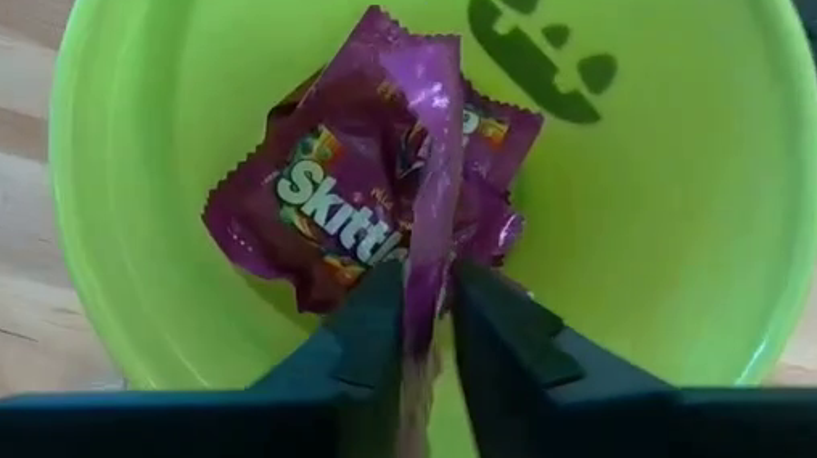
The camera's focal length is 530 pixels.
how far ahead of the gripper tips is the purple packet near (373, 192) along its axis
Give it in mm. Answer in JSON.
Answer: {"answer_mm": 20}
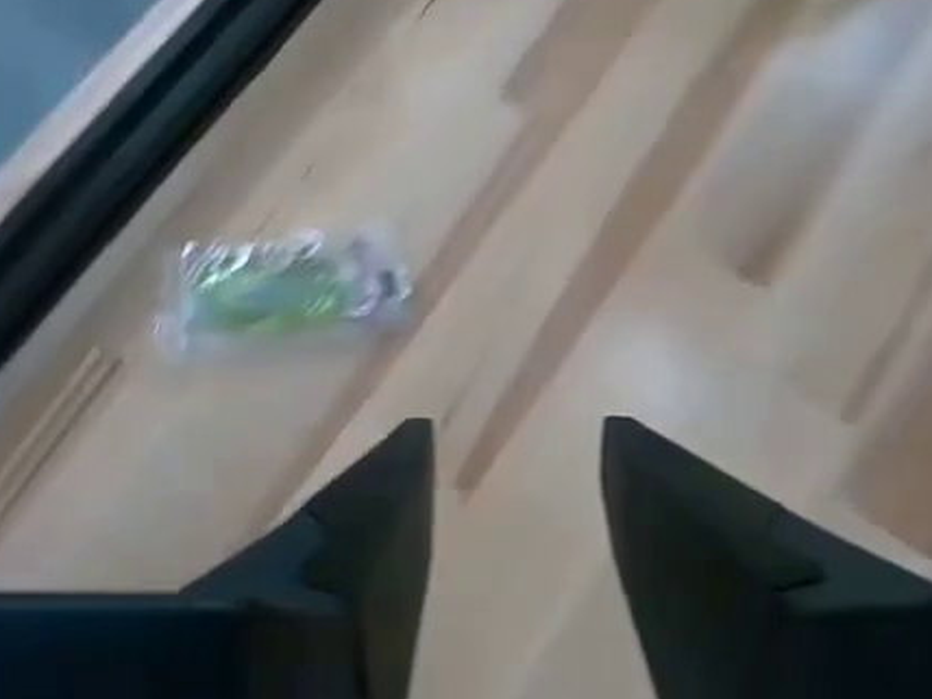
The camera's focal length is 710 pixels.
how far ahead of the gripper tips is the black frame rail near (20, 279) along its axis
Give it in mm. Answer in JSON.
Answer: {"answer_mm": 107}
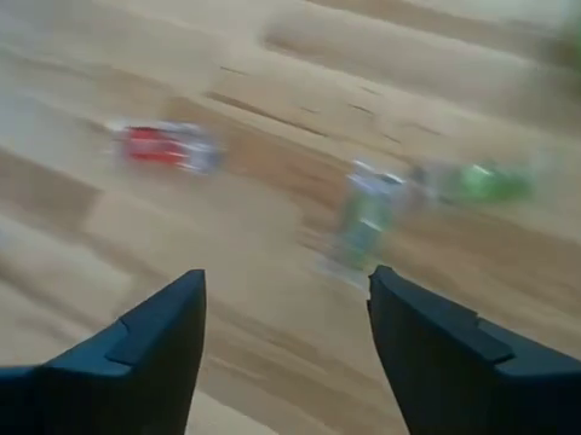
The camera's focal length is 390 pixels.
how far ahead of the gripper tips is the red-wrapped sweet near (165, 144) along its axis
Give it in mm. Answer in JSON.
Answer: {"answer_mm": 177}
